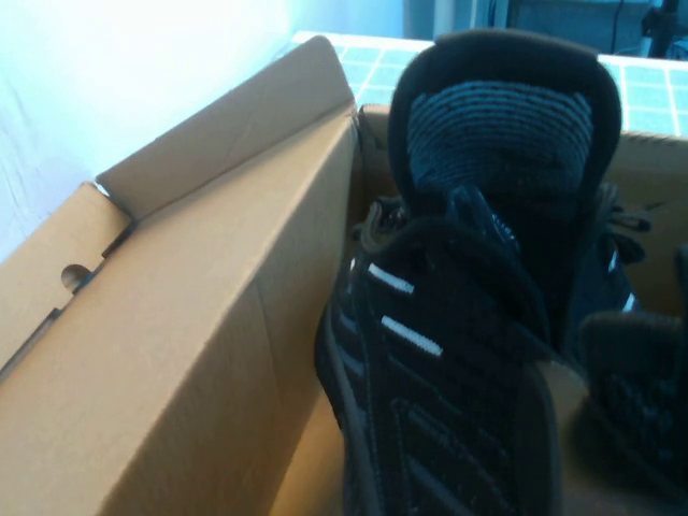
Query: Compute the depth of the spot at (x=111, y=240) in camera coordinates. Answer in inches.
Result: Looks like 17in.
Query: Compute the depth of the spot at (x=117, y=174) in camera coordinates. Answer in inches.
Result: Looks like 17in.
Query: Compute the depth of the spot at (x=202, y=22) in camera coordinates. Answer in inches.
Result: Looks like 22in.
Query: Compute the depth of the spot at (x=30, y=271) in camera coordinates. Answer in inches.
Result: Looks like 15in.
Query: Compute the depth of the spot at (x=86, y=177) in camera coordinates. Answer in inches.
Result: Looks like 17in.
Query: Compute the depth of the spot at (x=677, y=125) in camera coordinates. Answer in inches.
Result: Looks like 21in.
